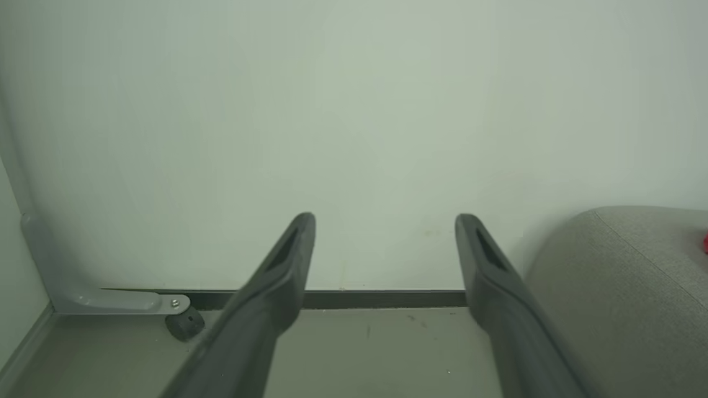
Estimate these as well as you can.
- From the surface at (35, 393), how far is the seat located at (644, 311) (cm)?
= 93.3
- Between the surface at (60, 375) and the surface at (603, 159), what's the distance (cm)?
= 102.0
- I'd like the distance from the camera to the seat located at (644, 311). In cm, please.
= 46.2
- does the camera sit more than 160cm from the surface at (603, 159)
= no
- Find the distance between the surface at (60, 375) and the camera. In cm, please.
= 56.6
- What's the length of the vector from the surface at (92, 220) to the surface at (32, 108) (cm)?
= 18.8
